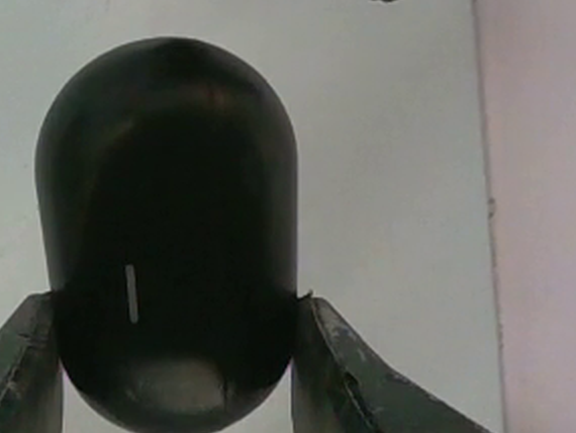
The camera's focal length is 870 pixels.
the black pill-shaped charging case at x=170, y=211 camera distance	12.3 cm
point x=207, y=403 depth value	13.5 cm
point x=364, y=140 distance from lens	54.3 cm
farther from lens, point x=475, y=183 or point x=136, y=191	point x=475, y=183
